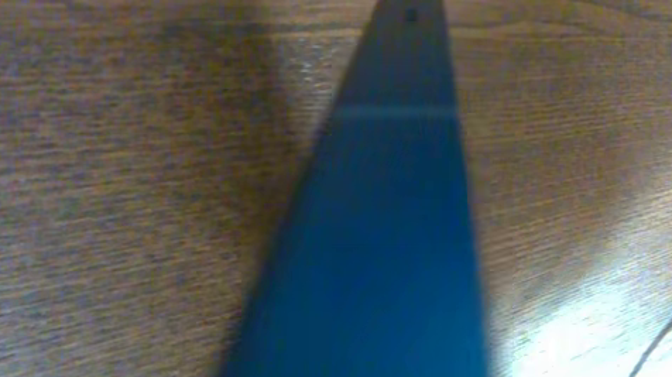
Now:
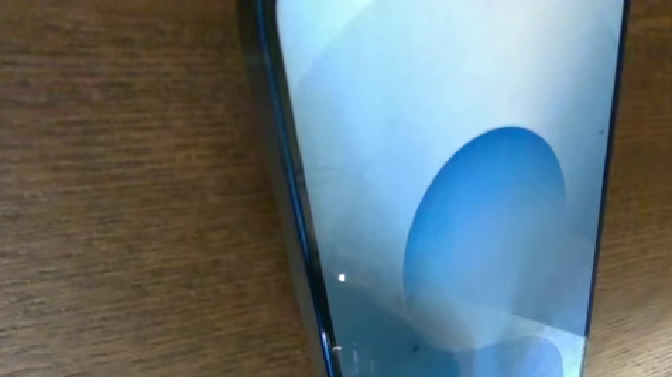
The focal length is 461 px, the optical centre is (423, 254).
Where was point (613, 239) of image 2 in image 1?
[500, 235]
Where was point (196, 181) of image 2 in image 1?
[32, 206]
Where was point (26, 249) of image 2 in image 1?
out of view
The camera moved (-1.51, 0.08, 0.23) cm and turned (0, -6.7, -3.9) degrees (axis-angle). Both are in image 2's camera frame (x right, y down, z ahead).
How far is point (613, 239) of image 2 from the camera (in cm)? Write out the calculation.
Match in image 1: (500, 235)
Lens distortion: small
Without the rotation = (500, 235) rotated by (0, 6.7, 3.9) degrees = (558, 242)
Disparity in x = 558 - 613 = -55 px
Pixels from centre = 558 - 423 = 135 px
Depth = (focal length · move right - pixels from centre · move ahead) / disparity = (461 · (-1.51) - 135 · 0.23) / (-55) = (-696.11 - 31.05) / (-55) = -727.16 / (-55) = 13.2 cm
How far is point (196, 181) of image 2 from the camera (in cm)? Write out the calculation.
Match in image 1: (32, 206)
Lens distortion: small
Without the rotation = (32, 206) rotated by (0, 6.7, 3.9) degrees = (120, 188)
Disparity in x = 120 - 196 = -76 px
Pixels from centre = 120 - 423 = -303 px
Depth = (focal length · move right - pixels from centre · move ahead) / disparity = (461 · (-1.51) - (-303) · 0.23) / (-76) = (-696.11 - (-69.69)) / (-76) = -626.42 / (-76) = 8.2 cm
